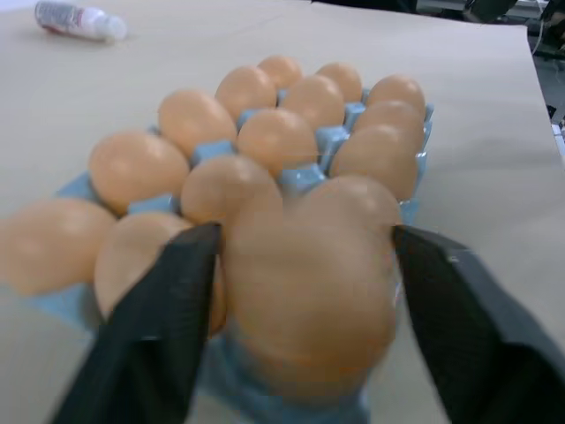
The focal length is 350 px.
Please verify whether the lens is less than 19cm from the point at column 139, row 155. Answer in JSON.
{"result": true}
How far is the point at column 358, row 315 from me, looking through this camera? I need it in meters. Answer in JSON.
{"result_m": 0.081}
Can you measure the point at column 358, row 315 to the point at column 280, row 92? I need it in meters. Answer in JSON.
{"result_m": 0.174}
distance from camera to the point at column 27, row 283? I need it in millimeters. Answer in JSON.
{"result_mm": 109}
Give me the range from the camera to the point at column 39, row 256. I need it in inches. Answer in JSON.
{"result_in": 4.3}
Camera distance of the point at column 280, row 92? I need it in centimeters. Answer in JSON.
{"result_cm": 22.1}
